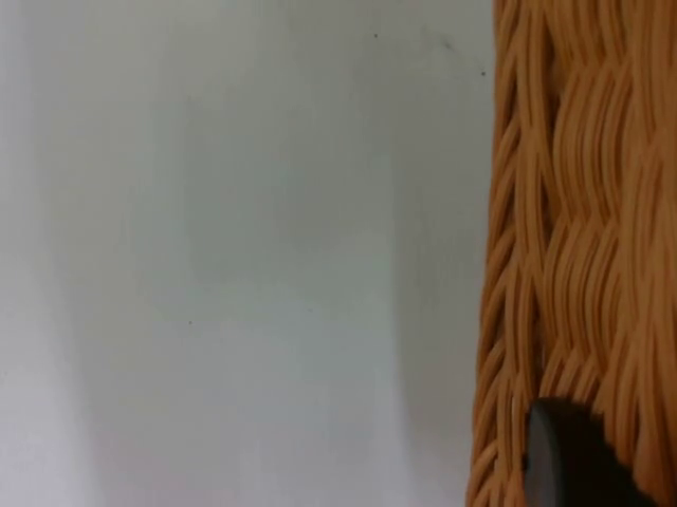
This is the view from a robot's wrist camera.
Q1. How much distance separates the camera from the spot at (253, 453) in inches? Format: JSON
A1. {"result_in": 10}

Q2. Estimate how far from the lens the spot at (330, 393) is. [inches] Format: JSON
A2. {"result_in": 10}

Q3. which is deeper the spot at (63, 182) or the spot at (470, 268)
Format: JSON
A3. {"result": "spot at (470, 268)"}

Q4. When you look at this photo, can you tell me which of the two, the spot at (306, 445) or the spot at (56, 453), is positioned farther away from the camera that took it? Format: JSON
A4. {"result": "spot at (306, 445)"}

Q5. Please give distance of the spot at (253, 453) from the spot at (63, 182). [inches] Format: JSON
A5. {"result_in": 5}

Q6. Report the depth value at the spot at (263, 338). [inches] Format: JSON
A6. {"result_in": 10}

